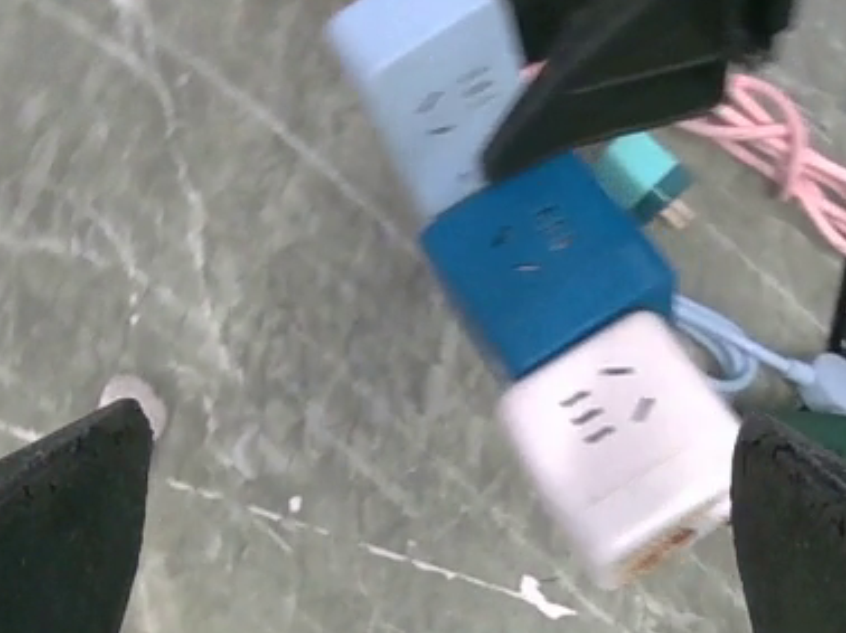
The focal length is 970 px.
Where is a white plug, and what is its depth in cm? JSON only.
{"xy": [618, 419], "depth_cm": 26.8}
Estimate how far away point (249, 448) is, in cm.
47.8
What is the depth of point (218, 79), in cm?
51.7
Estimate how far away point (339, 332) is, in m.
0.50
